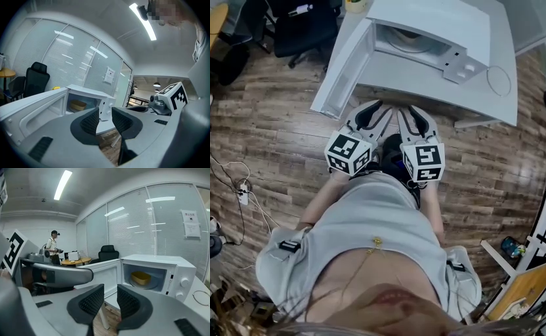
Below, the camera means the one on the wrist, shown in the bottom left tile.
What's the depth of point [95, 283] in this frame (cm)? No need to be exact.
around 32 centimeters
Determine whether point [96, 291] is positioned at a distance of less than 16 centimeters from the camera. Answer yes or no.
yes
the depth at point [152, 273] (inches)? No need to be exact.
around 18 inches
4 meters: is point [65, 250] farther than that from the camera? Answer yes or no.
no
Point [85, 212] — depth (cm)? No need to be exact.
around 225 centimeters
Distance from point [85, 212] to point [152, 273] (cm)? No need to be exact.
around 285 centimeters
